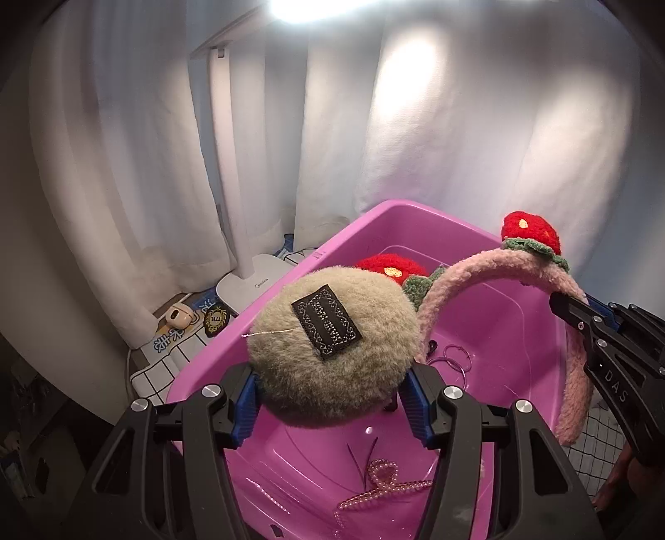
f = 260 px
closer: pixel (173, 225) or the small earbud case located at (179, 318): pixel (173, 225)
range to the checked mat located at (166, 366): 13.9 inches
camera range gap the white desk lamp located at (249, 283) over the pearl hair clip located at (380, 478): 9.5 inches
